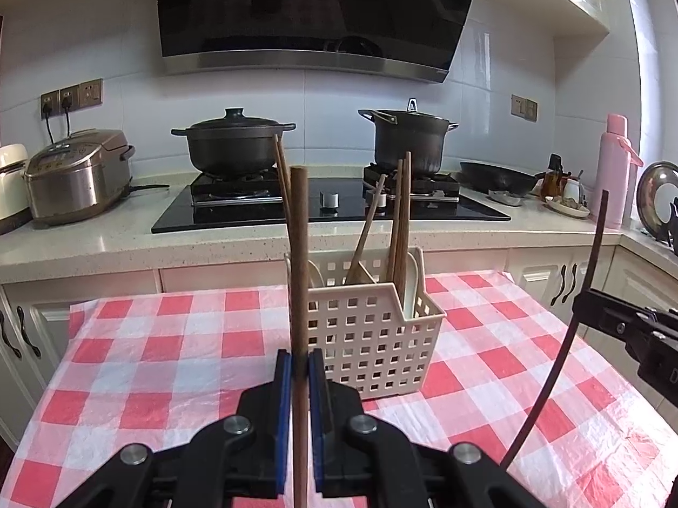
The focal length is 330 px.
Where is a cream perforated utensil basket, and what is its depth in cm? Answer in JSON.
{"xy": [375, 351], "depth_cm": 30.8}
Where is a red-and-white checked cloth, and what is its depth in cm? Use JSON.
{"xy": [155, 367], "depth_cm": 39.1}
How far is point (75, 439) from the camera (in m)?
0.27
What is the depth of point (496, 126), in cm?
111.0
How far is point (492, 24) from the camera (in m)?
0.90
